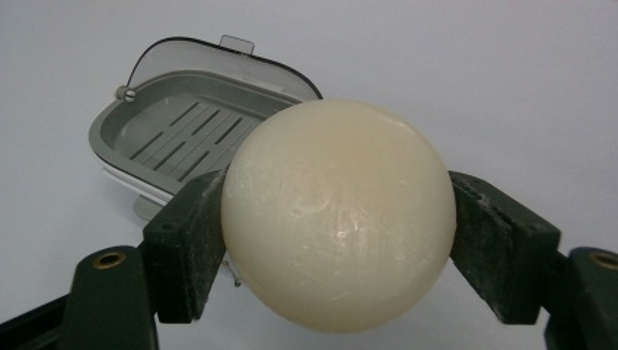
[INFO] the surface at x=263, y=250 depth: 7.7 centimeters
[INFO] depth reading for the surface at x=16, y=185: 22.3 centimeters
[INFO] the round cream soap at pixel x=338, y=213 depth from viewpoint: 7.6 centimeters
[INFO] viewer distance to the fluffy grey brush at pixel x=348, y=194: no fluffy grey brush in this image
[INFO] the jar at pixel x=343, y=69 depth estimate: not in frame
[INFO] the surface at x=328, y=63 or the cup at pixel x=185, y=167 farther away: no cup in view
